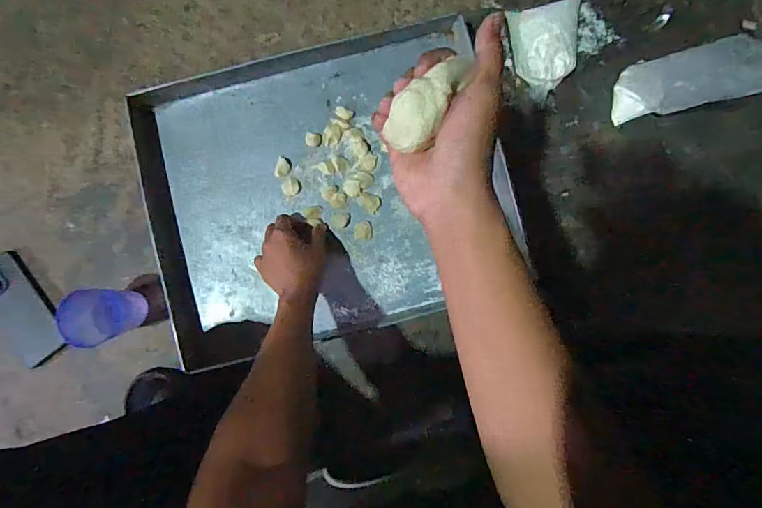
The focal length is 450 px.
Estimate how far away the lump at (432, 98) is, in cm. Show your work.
Edge pixels: (454, 55), (398, 152)
Physical span: about 7.7 cm
Span in the image = sqrt((454 - 398)^2 + (152 - 55)^2) = 112 px
Distance from the camera = focal length * physical span / span in the image = 450 * 7.7 / 112 = 30.9 cm
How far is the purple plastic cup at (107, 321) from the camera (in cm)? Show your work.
Edge pixels: (59, 332), (143, 295)
Physical span: about 12.8 cm
Span in the image = sqrt((143 - 59)^2 + (332 - 295)^2) = 92 px
Distance from the camera = focal length * physical span / span in the image = 450 * 12.8 / 92 = 62.6 cm
